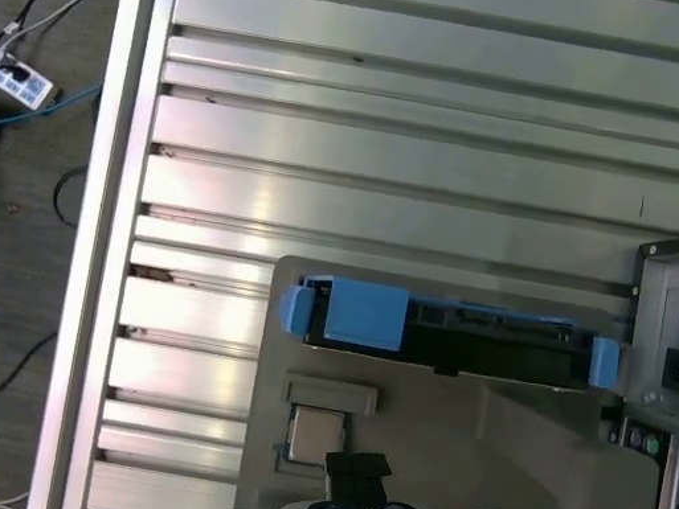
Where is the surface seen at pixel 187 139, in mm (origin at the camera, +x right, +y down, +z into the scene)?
(-99, -75, 341)

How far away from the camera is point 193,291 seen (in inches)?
13.12

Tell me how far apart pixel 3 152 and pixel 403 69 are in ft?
3.780

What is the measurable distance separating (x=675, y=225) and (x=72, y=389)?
0.406 metres

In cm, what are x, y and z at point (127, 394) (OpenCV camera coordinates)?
(-13.7, 9.1, 33.0)

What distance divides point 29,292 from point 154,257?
39.46 inches

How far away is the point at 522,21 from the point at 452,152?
0.100 metres

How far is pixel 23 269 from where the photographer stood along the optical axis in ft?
3.777

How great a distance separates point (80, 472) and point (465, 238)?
28.9cm

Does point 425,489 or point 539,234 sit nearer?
point 425,489

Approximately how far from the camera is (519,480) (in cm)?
32.2

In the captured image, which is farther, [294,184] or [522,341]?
[294,184]

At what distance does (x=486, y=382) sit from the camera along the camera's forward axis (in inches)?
12.87

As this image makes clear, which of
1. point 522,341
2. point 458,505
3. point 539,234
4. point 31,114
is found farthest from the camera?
point 31,114

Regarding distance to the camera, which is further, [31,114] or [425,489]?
[31,114]

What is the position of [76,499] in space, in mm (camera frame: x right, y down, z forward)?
(-168, 156, 320)

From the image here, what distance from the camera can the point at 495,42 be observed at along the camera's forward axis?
13.93 inches

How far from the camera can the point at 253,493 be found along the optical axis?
31.6cm

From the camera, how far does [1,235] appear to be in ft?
3.785

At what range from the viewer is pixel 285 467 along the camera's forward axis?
310 mm

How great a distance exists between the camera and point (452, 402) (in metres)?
0.326

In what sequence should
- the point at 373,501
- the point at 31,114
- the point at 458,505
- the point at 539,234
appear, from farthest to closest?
the point at 31,114 → the point at 539,234 → the point at 458,505 → the point at 373,501

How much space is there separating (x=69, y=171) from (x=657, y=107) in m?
1.162
